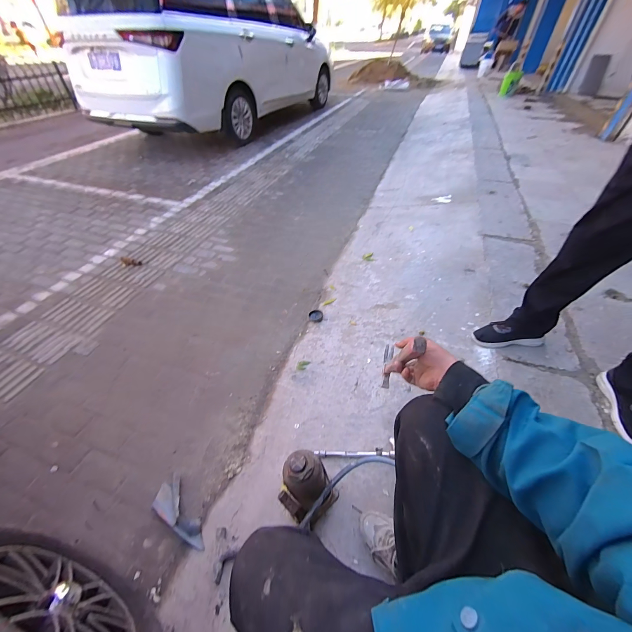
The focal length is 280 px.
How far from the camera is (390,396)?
3.512 feet

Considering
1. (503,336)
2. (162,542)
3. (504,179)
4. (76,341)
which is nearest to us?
(162,542)

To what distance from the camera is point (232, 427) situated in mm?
1098

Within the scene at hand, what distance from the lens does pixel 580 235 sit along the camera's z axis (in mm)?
815

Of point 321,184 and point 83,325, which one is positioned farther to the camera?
point 321,184

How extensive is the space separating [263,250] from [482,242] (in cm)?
139.2

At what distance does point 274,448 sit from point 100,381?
0.863 m

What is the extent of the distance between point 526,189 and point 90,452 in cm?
304.6

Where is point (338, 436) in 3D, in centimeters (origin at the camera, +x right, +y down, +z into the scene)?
(8.3, 43.5, 100.4)

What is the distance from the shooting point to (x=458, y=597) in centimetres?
25.5

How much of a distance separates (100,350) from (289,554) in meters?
1.349

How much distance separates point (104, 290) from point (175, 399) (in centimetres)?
93.8

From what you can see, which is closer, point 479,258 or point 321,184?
point 479,258

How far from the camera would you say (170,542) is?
859 millimetres

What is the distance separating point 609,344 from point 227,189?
108.33 inches

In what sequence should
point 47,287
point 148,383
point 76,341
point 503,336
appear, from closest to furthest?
point 503,336 → point 148,383 → point 76,341 → point 47,287

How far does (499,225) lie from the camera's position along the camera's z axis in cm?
180.5

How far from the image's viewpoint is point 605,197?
2.400ft

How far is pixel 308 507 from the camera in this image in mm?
754

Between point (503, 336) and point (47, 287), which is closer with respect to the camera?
point (503, 336)

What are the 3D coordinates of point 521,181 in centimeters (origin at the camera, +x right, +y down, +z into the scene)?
(163.8, -107.5, 222.4)

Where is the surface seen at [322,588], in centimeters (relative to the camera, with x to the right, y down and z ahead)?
(1.1, 43.9, 45.0)

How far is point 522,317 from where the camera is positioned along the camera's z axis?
3.484ft
